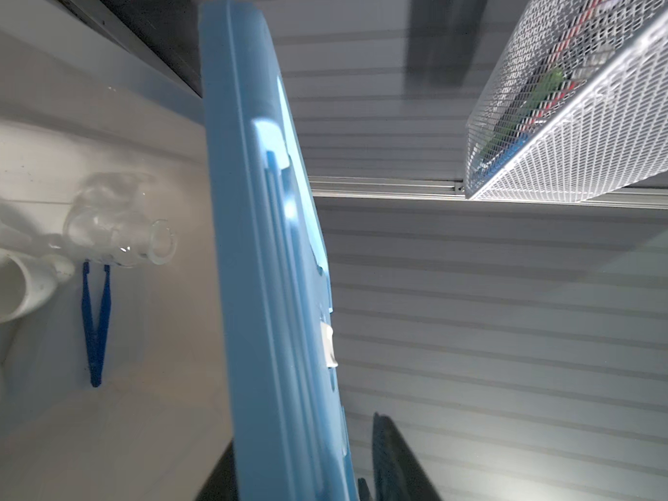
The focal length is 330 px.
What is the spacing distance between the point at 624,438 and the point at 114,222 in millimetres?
950

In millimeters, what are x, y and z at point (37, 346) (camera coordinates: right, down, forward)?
(-230, 70, 238)

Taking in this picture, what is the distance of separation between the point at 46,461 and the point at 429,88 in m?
0.490

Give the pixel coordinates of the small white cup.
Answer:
(0, 286)

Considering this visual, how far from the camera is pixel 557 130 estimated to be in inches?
7.88

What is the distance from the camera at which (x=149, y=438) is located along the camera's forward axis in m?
0.250

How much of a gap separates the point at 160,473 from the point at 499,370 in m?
0.712

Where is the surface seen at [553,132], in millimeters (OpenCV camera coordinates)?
(131, -66, 204)

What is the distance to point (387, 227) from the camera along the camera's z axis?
80.3 centimetres

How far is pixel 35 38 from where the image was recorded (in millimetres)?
79

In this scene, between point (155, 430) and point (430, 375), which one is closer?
point (155, 430)

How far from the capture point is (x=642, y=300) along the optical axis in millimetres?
701

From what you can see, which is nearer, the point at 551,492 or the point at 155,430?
the point at 155,430

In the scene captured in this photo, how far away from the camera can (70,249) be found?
0.260 m

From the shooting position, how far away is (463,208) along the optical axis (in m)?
0.776

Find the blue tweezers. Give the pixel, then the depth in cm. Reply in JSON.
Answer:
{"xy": [96, 354], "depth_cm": 28.7}

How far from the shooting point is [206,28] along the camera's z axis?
2.70 inches

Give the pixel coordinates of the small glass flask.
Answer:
[121, 230]

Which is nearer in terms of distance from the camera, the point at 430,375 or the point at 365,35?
the point at 365,35

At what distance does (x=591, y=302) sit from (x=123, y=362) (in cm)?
85.1
